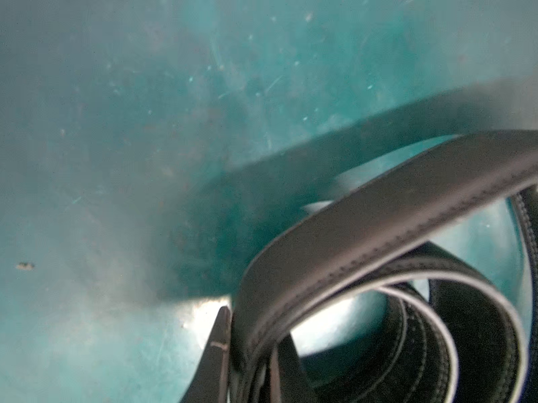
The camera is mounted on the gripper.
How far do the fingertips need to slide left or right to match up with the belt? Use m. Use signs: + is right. 0.090
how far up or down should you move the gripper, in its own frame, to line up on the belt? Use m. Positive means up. -0.009
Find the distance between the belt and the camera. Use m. 0.095
